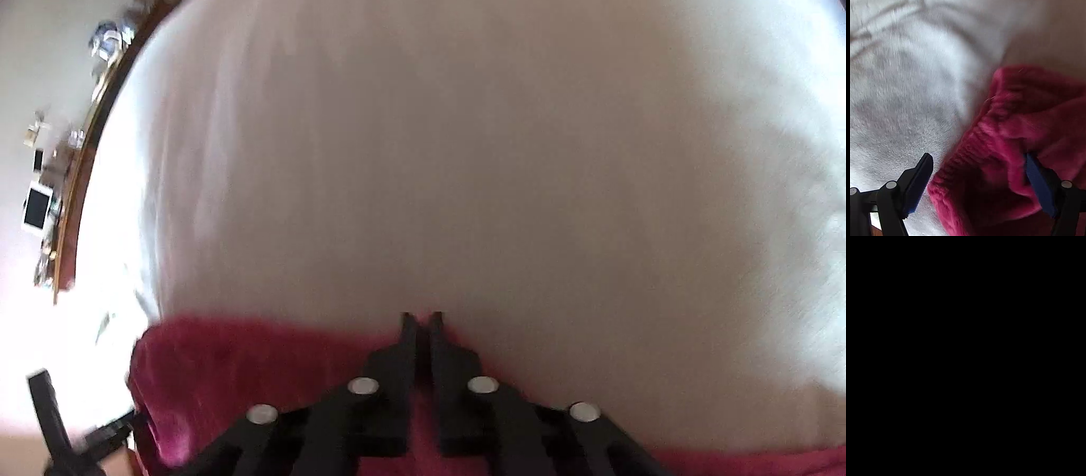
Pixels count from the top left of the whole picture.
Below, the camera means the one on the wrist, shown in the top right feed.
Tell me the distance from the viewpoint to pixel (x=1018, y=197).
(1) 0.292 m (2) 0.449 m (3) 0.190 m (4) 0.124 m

4

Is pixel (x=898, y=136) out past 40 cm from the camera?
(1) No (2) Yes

1

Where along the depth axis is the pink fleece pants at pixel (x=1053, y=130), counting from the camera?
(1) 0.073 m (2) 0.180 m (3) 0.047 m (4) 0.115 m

4

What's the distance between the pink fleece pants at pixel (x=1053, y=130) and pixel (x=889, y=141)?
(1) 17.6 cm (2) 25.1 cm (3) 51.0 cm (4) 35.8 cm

1

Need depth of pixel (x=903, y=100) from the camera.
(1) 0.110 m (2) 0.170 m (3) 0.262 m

2

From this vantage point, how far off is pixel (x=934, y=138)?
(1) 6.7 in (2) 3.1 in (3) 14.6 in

1

